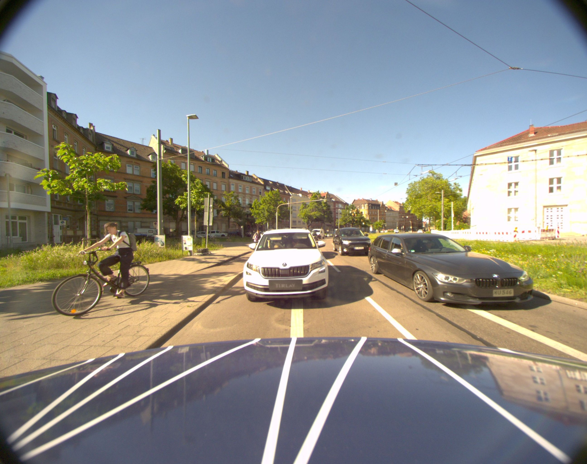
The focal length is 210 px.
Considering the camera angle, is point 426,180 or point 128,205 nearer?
point 128,205

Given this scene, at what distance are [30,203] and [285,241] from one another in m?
31.6

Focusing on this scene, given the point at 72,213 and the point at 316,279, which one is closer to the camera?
the point at 316,279

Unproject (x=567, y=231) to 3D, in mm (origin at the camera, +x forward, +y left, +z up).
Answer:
(25437, -33696, 363)

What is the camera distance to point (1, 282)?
622 centimetres

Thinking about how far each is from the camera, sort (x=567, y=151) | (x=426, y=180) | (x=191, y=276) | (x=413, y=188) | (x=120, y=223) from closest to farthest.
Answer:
1. (x=191, y=276)
2. (x=567, y=151)
3. (x=120, y=223)
4. (x=426, y=180)
5. (x=413, y=188)

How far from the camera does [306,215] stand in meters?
56.2

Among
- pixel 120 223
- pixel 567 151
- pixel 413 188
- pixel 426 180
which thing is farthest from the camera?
pixel 413 188

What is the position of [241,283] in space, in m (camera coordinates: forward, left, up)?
(4.25, 1.09, -1.00)

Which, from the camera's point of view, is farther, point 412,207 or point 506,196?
point 412,207

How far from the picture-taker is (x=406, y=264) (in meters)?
4.96

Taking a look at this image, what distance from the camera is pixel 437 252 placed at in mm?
5993

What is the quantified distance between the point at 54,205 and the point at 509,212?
5920 centimetres

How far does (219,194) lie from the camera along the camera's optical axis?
5389 centimetres

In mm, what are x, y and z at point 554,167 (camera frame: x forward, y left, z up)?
(26021, -32746, 8400)

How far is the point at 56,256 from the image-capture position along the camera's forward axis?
8.44 meters

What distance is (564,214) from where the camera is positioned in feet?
84.7

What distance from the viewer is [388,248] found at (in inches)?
248

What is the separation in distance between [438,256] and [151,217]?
1932 inches

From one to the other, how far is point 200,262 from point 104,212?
38662mm

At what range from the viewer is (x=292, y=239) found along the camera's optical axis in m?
5.62

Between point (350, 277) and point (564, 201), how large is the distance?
36913 mm

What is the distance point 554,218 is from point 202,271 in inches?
1623
